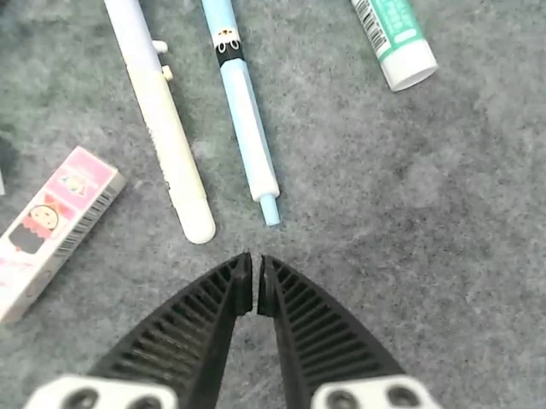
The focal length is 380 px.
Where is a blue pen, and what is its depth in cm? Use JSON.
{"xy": [242, 110], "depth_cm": 14.4}
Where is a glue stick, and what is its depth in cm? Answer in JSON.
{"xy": [393, 34], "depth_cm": 15.2}
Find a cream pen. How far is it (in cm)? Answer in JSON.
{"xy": [162, 128], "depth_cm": 13.8}
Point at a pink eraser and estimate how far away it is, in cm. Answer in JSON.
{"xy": [52, 226], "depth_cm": 12.0}
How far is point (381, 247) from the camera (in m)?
0.153
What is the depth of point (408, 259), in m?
0.154
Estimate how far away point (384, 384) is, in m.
0.075
